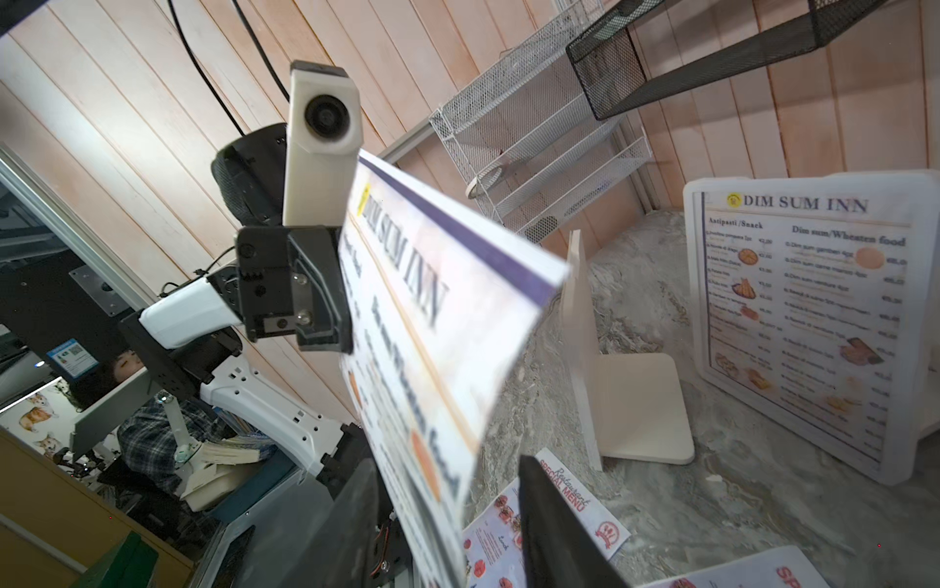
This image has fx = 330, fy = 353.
Prompt: Suppose the picture is shown in a mirror. Does the DIM SUM INN menu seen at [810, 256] then appear on the right?
Response: No.

Prompt: If the gripper shifted slightly left, as seen from its camera, would its distance to the DIM SUM INN menu become smaller or larger?
Response: Larger.

